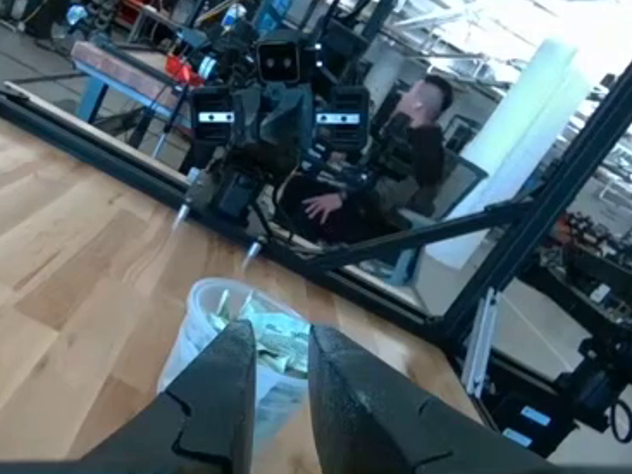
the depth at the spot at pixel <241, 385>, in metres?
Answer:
0.076
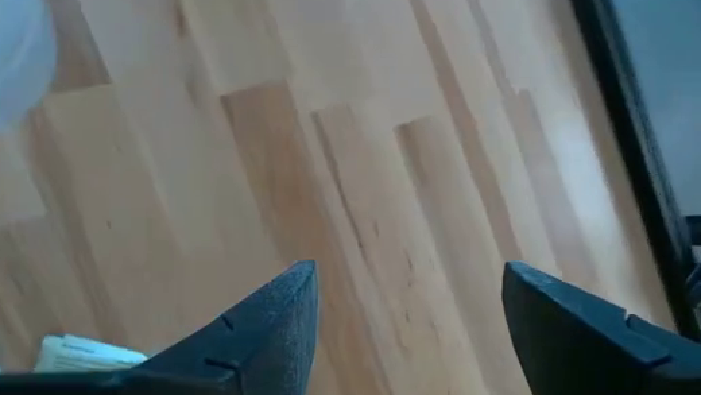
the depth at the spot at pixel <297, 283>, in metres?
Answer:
0.091
